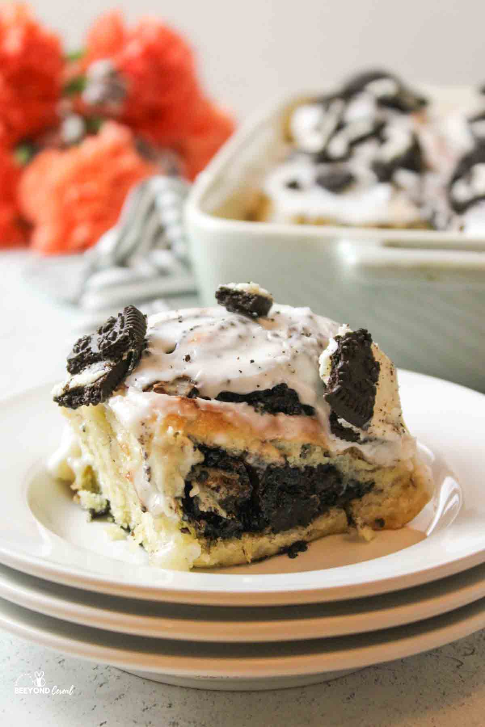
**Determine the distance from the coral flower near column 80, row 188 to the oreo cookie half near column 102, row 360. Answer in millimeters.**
332 mm

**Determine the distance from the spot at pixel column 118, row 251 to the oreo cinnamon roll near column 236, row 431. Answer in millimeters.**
287 mm

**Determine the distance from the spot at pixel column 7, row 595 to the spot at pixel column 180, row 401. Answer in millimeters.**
62 mm

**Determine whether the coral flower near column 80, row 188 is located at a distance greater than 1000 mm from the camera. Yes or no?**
No

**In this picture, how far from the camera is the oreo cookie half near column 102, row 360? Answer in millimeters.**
334 mm

